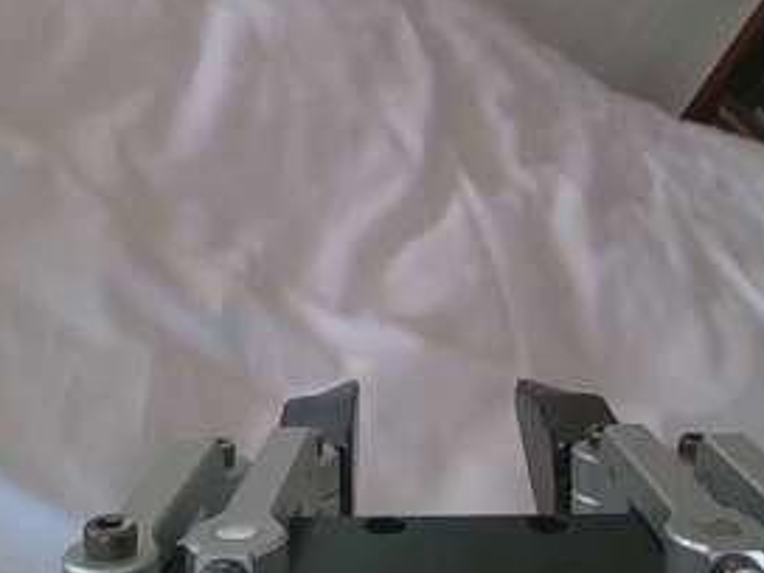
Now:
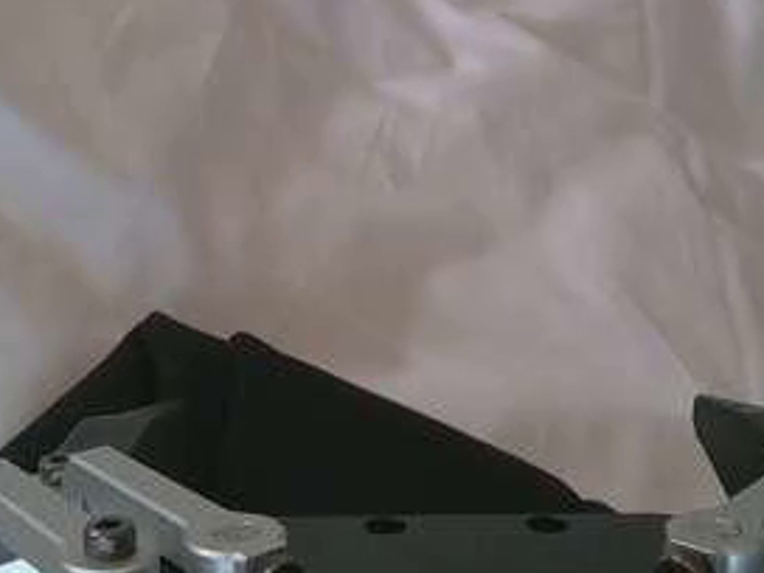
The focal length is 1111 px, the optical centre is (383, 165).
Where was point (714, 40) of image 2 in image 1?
[566, 303]
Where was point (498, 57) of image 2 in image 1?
[381, 355]
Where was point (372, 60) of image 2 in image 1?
[275, 375]
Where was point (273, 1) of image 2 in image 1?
[186, 339]
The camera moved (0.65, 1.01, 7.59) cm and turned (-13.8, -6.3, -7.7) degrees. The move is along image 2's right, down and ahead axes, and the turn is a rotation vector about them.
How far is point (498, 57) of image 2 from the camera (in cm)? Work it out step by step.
Same point in image 1: (381, 355)
Lens distortion: small
Without the rotation = (381, 355) rotated by (13.8, 6.3, 7.7) degrees = (496, 93)
Disparity in y = 93 − 57 = 36 px
Pixels from centre = 93 − 165 = -72 px
Depth = (focal length × move down − pixels from centre × move ahead) / disparity = (1111 × 1.01 − (-72) × 7.59) / 36 = (1122.11 − (-546.48)) / 36 = 1668.59 / 36 = 46.3 cm
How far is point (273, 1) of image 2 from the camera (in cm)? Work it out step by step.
Same point in image 1: (186, 339)
Lens distortion: small
Without the rotation = (186, 339) rotated by (13.8, 6.3, 7.7) degrees = (308, 51)
Disparity in y = 51 − 1 = 50 px
Pixels from centre = 51 − 165 = -114 px
Depth = (focal length × move down − pixels from centre × move ahead) / disparity = (1111 × 1.01 − (-114) × 7.59) / 50 = (1122.11 − (-865.26)) / 50 = 1987.37 / 50 = 39.7 cm
